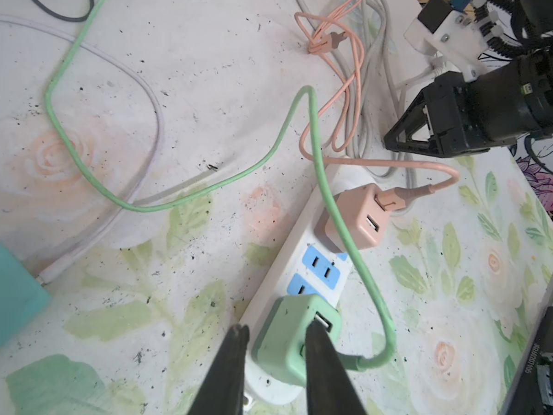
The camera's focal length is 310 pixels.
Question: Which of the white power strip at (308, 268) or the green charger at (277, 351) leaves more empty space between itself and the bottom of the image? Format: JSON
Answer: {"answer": "the white power strip"}

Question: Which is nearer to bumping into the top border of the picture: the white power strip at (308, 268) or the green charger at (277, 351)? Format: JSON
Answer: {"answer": "the white power strip"}

